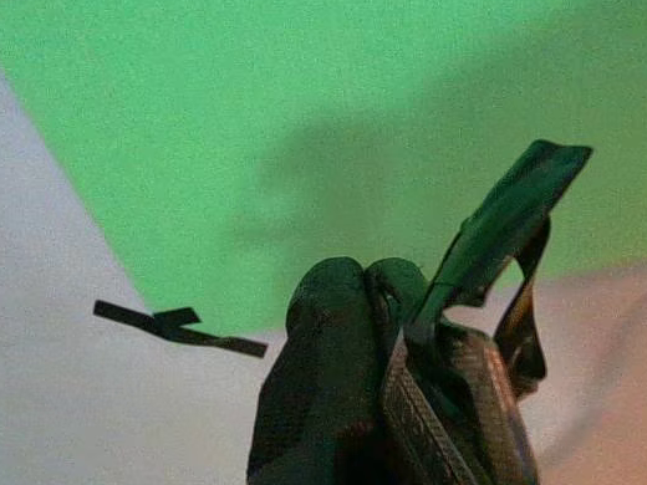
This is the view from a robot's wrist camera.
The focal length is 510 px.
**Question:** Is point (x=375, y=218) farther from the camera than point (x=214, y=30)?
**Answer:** yes

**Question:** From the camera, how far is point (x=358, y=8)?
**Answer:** 205 mm

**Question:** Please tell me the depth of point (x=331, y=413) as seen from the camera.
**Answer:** 61 mm

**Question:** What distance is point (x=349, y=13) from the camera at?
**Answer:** 206 mm

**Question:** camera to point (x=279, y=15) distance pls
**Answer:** 203 mm

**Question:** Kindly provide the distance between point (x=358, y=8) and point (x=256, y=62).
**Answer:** 47 mm

